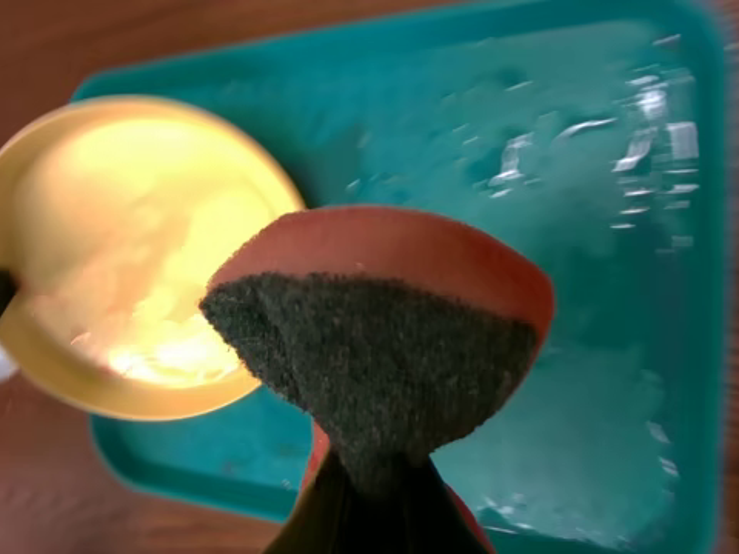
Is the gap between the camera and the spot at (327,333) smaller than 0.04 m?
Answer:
nope
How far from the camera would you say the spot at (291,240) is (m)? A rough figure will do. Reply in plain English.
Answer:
From the viewpoint of this photo, the spot at (291,240) is 0.08 m away.
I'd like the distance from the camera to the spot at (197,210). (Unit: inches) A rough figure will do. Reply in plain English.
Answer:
The camera sees the spot at (197,210) at a depth of 11 in.
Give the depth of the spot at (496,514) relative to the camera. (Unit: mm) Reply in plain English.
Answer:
From where the picture was taken, the spot at (496,514) is about 287 mm away.
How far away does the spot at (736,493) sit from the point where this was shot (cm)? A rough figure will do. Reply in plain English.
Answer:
The distance from the camera to the spot at (736,493) is 24 cm.
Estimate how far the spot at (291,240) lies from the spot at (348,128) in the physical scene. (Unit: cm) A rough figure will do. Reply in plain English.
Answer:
The Euclidean distance from the spot at (348,128) to the spot at (291,240) measures 23 cm.
